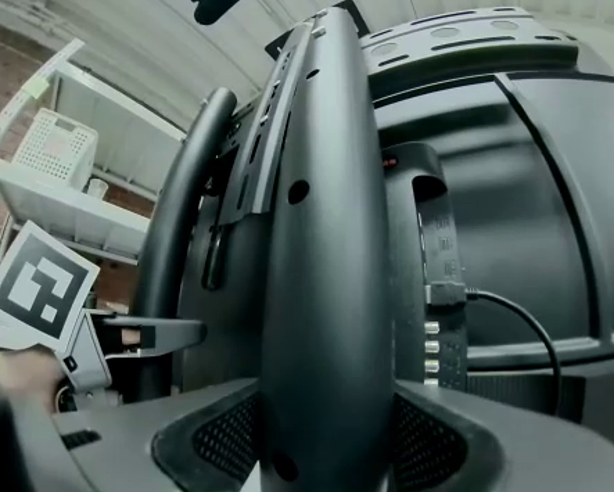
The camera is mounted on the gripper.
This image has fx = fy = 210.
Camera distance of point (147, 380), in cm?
13.8
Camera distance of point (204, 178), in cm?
26.5
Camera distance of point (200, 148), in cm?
25.1
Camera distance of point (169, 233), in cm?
20.5
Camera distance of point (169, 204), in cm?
21.4
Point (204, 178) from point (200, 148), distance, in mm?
38
